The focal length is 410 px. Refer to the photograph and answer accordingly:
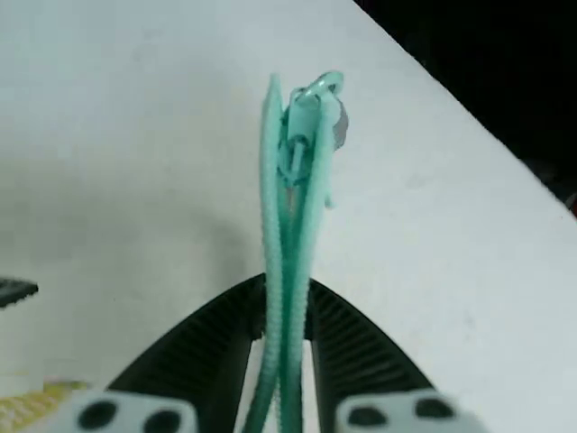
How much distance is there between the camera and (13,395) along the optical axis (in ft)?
0.94

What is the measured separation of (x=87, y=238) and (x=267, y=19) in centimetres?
27.6

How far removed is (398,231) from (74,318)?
0.938ft

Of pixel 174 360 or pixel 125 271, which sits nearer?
pixel 174 360

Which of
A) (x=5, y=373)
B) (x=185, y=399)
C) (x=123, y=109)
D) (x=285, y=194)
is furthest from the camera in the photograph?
(x=123, y=109)

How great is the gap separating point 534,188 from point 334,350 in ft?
1.38

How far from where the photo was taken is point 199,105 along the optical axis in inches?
14.93

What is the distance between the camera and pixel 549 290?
41.2 centimetres

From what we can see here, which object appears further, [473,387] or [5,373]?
[473,387]

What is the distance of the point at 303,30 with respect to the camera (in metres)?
0.43

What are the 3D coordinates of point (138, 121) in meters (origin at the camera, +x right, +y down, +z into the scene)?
(-0.142, -0.085, 0.363)

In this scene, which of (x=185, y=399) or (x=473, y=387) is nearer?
(x=185, y=399)

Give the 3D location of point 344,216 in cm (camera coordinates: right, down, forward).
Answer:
(4.4, -0.1, 38.2)

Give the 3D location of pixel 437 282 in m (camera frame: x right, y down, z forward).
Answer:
(0.133, 0.063, 0.386)

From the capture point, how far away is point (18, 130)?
0.34m

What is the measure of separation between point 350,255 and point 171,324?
164 mm

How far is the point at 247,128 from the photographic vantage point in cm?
38.3

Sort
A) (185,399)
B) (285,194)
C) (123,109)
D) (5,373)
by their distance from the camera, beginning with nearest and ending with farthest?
(185,399), (285,194), (5,373), (123,109)

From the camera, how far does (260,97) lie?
39.5 cm

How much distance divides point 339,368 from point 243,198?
281 mm

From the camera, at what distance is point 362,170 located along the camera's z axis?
0.40 m

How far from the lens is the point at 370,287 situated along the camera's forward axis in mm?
370

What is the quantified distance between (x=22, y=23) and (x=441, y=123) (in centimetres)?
41.3
